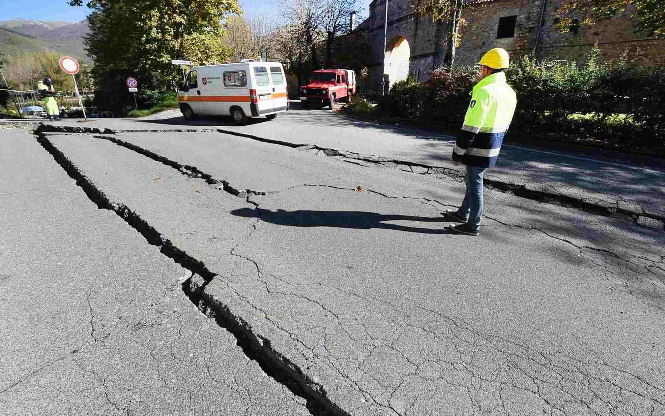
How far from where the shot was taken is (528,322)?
2.45 m

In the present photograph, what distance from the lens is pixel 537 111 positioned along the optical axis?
9.33m

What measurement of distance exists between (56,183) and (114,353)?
16.3 ft

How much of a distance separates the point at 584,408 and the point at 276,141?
8.69m

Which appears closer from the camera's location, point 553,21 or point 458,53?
point 553,21

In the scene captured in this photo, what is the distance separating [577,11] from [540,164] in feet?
69.2

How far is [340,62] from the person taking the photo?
106 feet

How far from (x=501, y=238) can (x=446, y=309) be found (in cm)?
167

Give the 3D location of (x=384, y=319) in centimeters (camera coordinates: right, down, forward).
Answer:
(38, 82, 245)

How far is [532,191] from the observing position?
17.6 ft

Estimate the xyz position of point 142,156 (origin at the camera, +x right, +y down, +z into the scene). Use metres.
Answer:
(-4.30, -1.15, 7.60)

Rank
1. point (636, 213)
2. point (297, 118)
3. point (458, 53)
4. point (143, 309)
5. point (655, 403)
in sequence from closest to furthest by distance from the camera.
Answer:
point (655, 403)
point (143, 309)
point (636, 213)
point (297, 118)
point (458, 53)

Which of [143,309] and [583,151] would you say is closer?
[143,309]

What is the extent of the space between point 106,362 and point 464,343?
2284mm

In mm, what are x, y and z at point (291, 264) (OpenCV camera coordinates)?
(-387, 543, 3200)

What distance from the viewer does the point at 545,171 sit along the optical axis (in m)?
6.40

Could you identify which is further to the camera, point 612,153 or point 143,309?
point 612,153

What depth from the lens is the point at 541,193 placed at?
528 centimetres

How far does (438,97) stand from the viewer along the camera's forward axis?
1193 cm

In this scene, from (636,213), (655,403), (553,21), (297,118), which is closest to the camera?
(655,403)

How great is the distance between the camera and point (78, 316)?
247 centimetres

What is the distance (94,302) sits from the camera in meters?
2.62

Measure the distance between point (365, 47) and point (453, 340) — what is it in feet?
116
